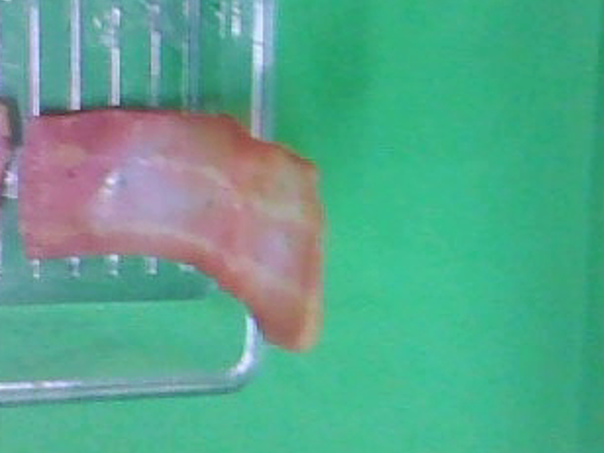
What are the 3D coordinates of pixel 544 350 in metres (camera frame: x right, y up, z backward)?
(0.076, -0.038, -0.319)

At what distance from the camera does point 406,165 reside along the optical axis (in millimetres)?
296

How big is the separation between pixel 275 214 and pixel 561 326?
137mm

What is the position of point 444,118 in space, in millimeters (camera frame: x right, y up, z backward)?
(43, 32, -294)

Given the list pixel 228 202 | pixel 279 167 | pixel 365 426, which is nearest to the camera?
pixel 279 167

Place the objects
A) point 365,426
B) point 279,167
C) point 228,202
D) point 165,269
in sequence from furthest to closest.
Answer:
point 365,426 > point 165,269 > point 228,202 > point 279,167

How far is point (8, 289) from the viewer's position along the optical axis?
282 millimetres

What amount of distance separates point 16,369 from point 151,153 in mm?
78

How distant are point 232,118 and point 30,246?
6.8 centimetres

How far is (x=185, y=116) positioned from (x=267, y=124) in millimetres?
26

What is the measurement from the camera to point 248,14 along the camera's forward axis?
274mm

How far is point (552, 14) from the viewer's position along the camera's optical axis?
0.291m

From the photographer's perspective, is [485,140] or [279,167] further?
[485,140]

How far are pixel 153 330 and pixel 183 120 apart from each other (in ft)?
0.217

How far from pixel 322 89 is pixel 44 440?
0.133m

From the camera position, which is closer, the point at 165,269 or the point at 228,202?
the point at 228,202

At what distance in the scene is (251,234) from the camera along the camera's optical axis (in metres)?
0.233

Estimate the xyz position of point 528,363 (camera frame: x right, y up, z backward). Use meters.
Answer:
(0.071, -0.043, -0.319)

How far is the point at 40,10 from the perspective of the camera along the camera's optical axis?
0.868 feet

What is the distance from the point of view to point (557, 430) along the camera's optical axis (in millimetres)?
327

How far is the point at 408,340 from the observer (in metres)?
0.310

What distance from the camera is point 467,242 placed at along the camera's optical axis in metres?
0.305
